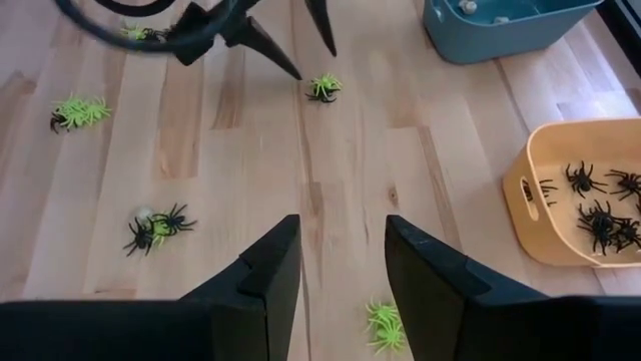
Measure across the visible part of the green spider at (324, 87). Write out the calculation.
Physical size ≈ 3.1 cm
Endpoints: (317, 100), (332, 75)
Apparent size = √((332 − 317)² + (100 − 75)²) = 29 px
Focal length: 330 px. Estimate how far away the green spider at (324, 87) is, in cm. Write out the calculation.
Distance from the camera = focal length × physical size / apparent size = 330 × 3.1 / 29 = 35.3 cm
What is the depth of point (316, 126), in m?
0.31
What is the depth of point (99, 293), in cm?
25.4
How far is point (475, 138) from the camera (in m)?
0.30
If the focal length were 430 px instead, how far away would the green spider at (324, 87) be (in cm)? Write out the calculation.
Distance from the camera = focal length × physical size / apparent size = 430 × 3.1 / 29 = 46.0 cm
